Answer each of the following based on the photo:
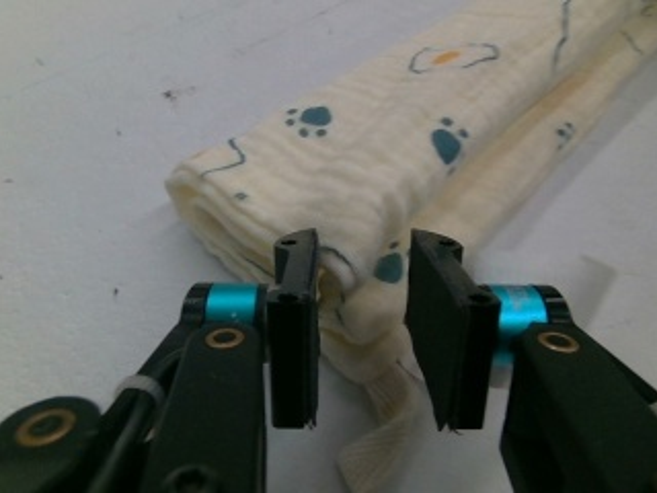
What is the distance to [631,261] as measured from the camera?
0.510ft

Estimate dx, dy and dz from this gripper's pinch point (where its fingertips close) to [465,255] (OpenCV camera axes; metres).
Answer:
(0.034, -0.005, 0.023)

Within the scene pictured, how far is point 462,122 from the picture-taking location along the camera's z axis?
5.49 inches

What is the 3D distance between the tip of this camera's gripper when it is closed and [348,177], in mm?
25

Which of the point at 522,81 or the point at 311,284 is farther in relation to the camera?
the point at 522,81

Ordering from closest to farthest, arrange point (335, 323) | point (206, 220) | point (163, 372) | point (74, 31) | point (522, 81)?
point (163, 372)
point (335, 323)
point (206, 220)
point (522, 81)
point (74, 31)

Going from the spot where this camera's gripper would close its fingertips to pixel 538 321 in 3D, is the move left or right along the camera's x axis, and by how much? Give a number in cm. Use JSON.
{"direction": "right", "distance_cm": 2.8}

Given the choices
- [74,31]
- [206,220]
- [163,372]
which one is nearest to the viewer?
[163,372]

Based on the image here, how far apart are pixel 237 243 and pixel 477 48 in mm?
126

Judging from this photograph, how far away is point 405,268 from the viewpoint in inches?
4.48

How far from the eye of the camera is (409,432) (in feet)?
0.345

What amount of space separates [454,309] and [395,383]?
0.111ft

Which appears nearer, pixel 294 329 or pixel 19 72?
pixel 294 329

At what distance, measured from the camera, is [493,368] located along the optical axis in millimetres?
75

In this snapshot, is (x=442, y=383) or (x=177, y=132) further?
(x=177, y=132)

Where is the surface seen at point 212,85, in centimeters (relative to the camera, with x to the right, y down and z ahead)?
(-4.8, -6.7, 18.5)

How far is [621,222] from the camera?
0.543ft

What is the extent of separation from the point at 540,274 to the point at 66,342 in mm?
144

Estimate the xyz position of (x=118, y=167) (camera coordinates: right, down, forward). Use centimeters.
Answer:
(-7.3, -2.8, 15.4)

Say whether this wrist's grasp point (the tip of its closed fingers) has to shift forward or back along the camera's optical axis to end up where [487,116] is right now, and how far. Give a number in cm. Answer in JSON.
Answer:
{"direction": "forward", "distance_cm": 3.3}

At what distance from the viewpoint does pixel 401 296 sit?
107mm

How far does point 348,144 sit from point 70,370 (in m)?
0.096

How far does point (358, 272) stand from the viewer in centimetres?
9.9

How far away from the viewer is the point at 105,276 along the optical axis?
0.130 metres

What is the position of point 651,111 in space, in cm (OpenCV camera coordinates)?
(15.1, -6.3, 20.9)

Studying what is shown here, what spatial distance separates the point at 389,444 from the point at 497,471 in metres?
0.028

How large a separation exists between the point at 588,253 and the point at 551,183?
1.28 inches
